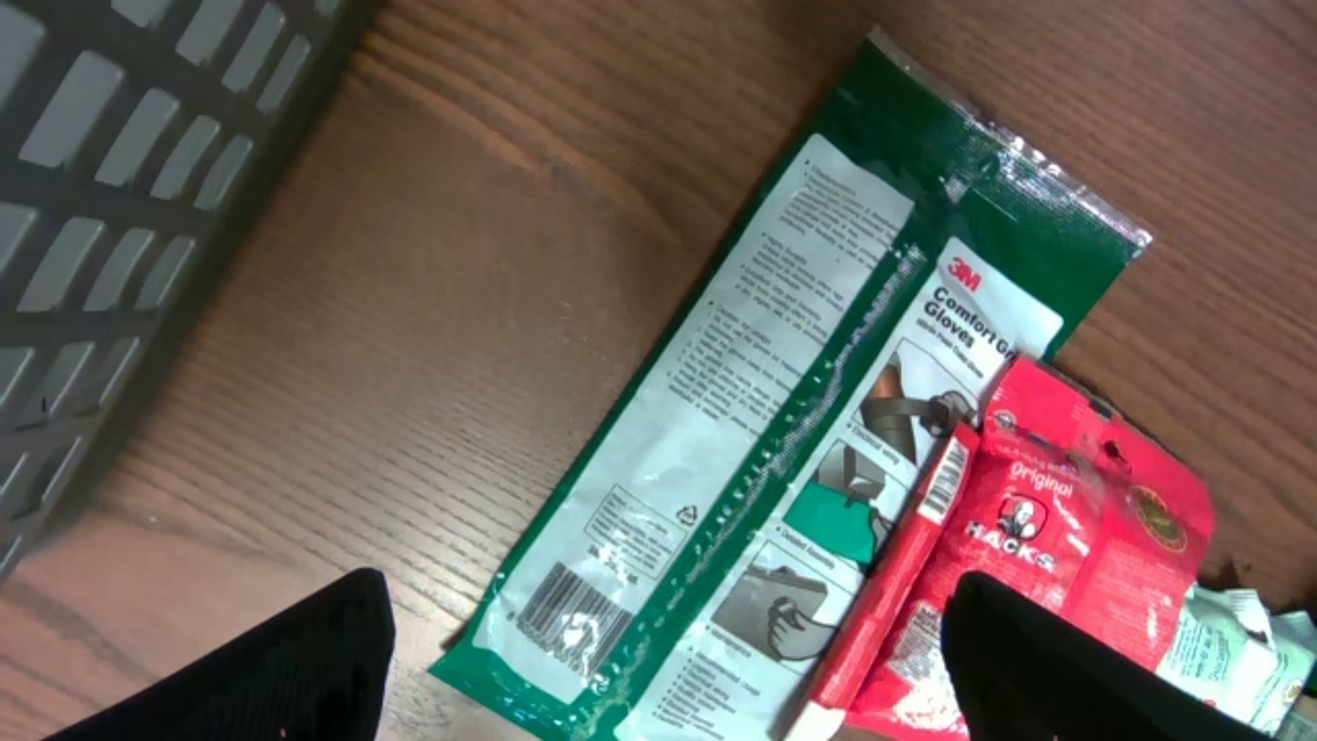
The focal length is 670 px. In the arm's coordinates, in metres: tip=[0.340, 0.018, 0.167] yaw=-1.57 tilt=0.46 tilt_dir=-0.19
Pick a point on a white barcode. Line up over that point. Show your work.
White barcode: at (573, 620)
Where the gripper would land: (619, 454)
Offset right in the picture ≈ -0.018 m
Offset up in the picture ≈ -0.065 m
Picture right, in the arm's axes = (cos(yaw), sin(yaw)) = (cos(-1.57), sin(-1.57)) = (0.001, -1.000)
Picture up, in the arm's axes = (-sin(yaw), cos(yaw)) = (1.000, 0.001)
Move = offset right × picture right + offset up × picture up = -0.018 × (0.001, -1.000) + (-0.065) × (1.000, 0.001) = (-0.065, 0.018) m
Goal = tip + move = (0.340, 0.018) + (-0.065, 0.018) = (0.275, 0.036) m
Distance to move = √((-0.065)² + 0.018²) = 0.067 m
Lined up already (within 0.02 m)? 0.067 ≥ 0.02, so no
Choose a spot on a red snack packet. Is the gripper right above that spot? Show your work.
Red snack packet: at (1081, 517)
Where the gripper would land: (619, 454)
Offset right in the picture ≈ 0.171 m
Offset up in the picture ≈ -0.020 m
Picture right, in the arm's axes = (cos(yaw), sin(yaw)) = (cos(-1.57), sin(-1.57)) = (0.001, -1.000)
Picture up, in the arm's axes = (-sin(yaw), cos(yaw)) = (1.000, 0.001)
Move = offset right × picture right + offset up × picture up = 0.171 × (0.001, -1.000) + (-0.020) × (1.000, 0.001) = (-0.020, -0.171) m
Goal = tip + move = (0.340, 0.018) + (-0.020, -0.171) = (0.320, -0.153) m
Distance to move = √((-0.020)² + (-0.171)²) = 0.172 m
Lined up (within 0.02 m)? 0.172 ≥ 0.02, so no
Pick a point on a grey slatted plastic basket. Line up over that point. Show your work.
Grey slatted plastic basket: at (161, 91)
Where the gripper would land: (619, 454)
Offset right in the picture ≈ -0.115 m
Offset up in the picture ≈ 0.099 m
Picture right, in the arm's axes = (cos(yaw), sin(yaw)) = (cos(-1.57), sin(-1.57)) = (0.001, -1.000)
Picture up, in the arm's axes = (-sin(yaw), cos(yaw)) = (1.000, 0.001)
Move = offset right × picture right + offset up × picture up = -0.115 × (0.001, -1.000) + 0.099 × (1.000, 0.001) = (0.099, 0.115) m
Goal = tip + move = (0.340, 0.018) + (0.099, 0.115) = (0.439, 0.133) m
Distance to move = √(0.099² + 0.115²) = 0.152 m
Lined up already (within 0.02 m)? 0.152 ≥ 0.02, so no
